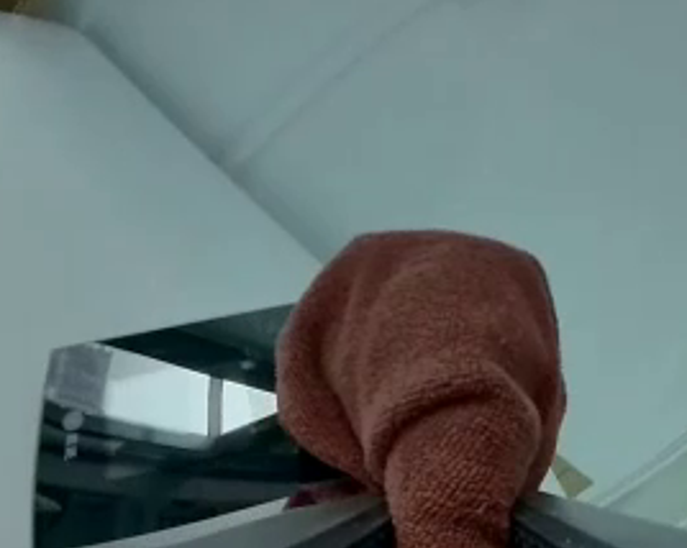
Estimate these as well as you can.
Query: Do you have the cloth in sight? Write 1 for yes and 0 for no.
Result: 1
